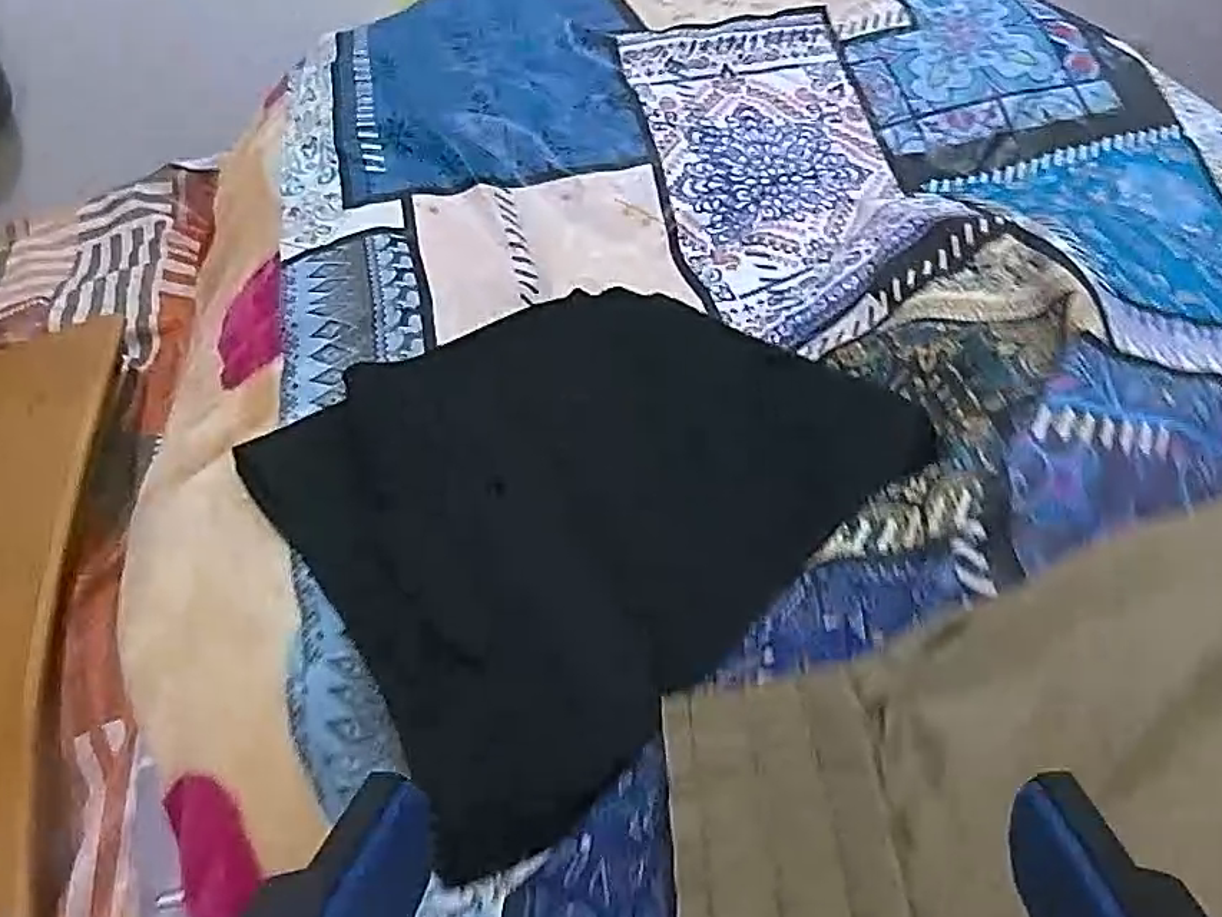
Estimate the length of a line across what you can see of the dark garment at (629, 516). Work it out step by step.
Real size ≈ 25.1 cm
Edges: (359, 652), (881, 391)
Apparent size = √((881 - 359)² + (652 - 391)²) = 584 px
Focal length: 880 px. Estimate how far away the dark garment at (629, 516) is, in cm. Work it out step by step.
Distance from the camera = focal length × real size / apparent size = 880 × 25.1 / 584 = 37.8 cm
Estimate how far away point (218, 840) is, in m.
0.273
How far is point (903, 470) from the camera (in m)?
0.346
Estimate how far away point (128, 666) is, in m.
0.315
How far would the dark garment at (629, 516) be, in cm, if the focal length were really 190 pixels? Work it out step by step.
Distance from the camera = focal length × real size / apparent size = 190 × 25.1 / 584 = 8.2 cm
